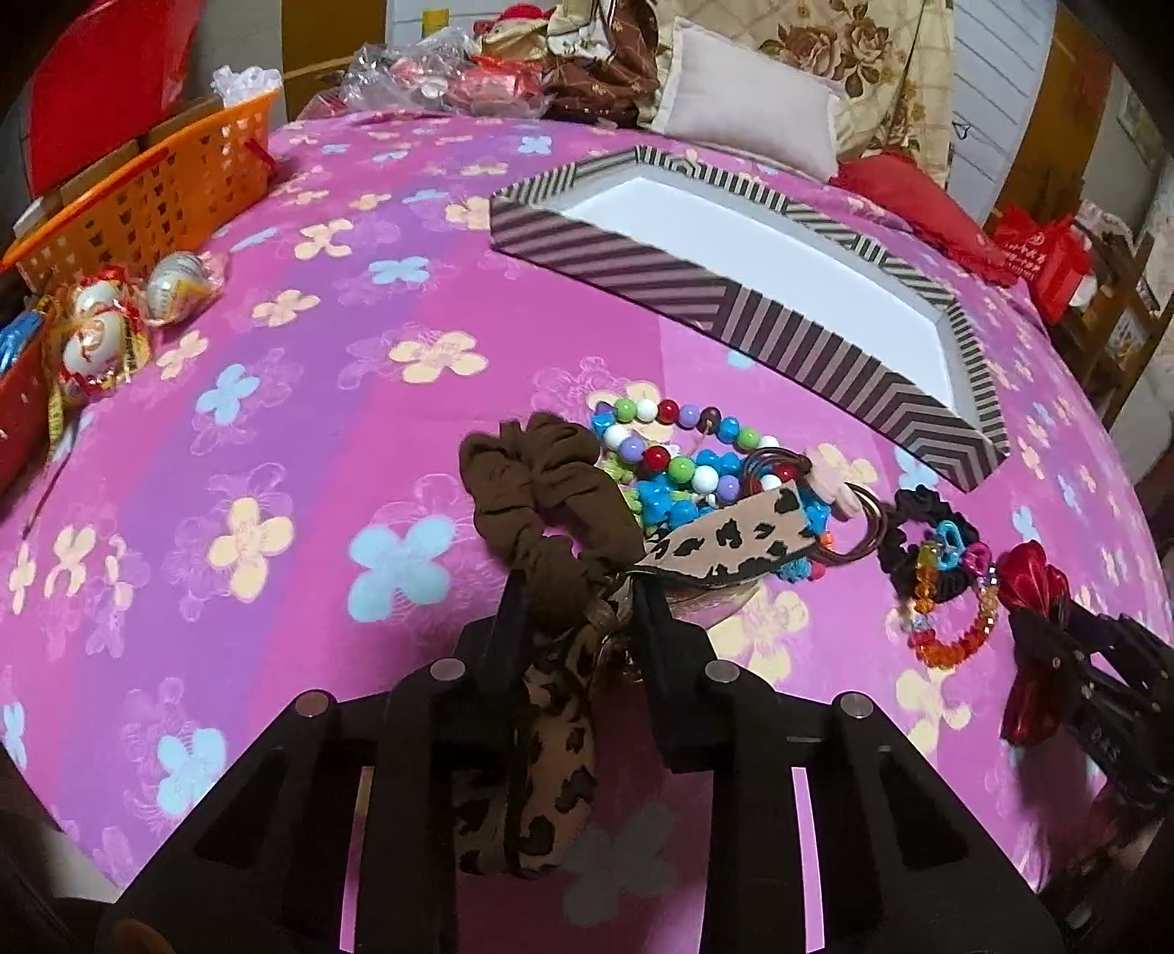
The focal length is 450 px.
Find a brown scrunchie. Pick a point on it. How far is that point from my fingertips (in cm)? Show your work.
Where the fingertips would meet: at (580, 598), depth: about 13.1 cm
Brown scrunchie: at (515, 475), depth: about 14.0 cm
Forward = object depth - fingertip depth = 14.0 - 13.1 = 0.9 cm
Right of the fingertips: about -2.0 cm
Down from the fingertips: about -3.6 cm
Distance = sqrt(forward^2 + right^2 + down^2) = sqrt(0.9^2 + (-2.0)^2 + (-3.6)^2) = 4.2 cm
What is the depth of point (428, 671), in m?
0.075
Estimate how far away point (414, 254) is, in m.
0.245
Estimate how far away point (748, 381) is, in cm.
20.9
